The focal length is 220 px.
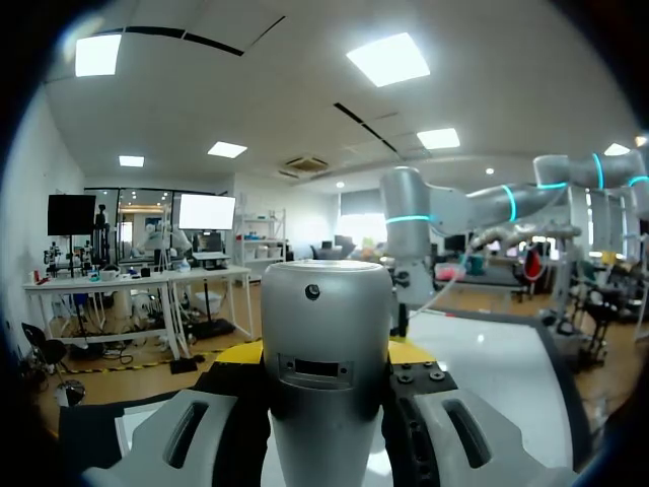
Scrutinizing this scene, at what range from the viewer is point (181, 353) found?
1445 mm

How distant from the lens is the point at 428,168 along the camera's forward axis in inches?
151.97

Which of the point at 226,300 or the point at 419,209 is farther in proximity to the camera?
the point at 226,300

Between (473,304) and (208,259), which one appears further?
(473,304)

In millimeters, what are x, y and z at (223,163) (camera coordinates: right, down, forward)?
(-2212, -1825, 3842)

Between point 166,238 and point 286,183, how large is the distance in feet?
12.513

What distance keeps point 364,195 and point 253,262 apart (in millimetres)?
3361

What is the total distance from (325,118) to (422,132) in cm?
140.8

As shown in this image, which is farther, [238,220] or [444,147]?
[238,220]

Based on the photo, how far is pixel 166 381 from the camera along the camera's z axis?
3.328 ft

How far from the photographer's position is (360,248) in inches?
95.91

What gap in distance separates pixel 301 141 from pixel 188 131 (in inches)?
73.03

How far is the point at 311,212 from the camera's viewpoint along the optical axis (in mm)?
6061

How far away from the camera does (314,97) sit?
1993mm

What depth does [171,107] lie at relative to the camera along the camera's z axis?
159.8cm

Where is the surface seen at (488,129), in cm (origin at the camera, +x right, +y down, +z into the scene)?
(225.3, -172.9, 205.2)

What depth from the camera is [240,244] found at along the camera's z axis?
4447 millimetres

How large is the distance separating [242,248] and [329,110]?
3.156 meters

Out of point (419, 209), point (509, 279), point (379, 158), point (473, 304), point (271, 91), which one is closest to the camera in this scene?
point (419, 209)

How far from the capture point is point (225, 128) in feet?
8.085

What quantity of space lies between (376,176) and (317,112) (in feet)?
8.400

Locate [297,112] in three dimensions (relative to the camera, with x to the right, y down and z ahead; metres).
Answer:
(-0.402, -1.756, 2.287)

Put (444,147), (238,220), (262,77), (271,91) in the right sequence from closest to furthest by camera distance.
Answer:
1. (262,77)
2. (271,91)
3. (444,147)
4. (238,220)
